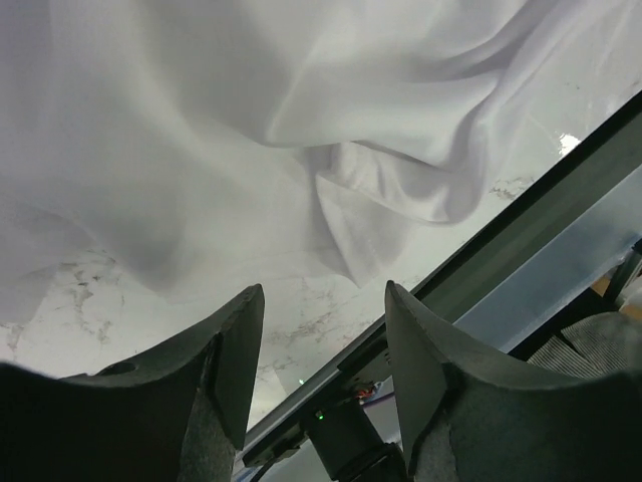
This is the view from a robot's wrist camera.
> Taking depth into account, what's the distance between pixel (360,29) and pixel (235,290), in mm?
142 mm
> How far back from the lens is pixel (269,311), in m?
0.249 m
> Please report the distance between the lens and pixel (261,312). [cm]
14.3 cm
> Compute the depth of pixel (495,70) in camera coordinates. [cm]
18.6 cm
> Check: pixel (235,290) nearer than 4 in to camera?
nope
